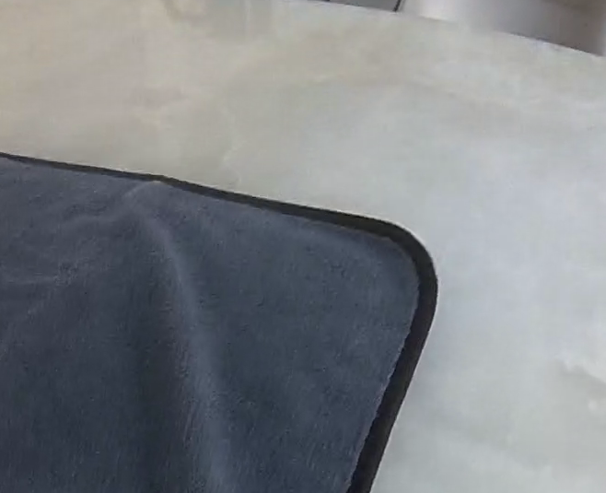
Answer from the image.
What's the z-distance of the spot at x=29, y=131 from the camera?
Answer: 49.6 centimeters
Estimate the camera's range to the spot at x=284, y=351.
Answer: 31.2 centimeters
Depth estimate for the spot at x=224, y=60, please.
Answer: 57.6 centimeters
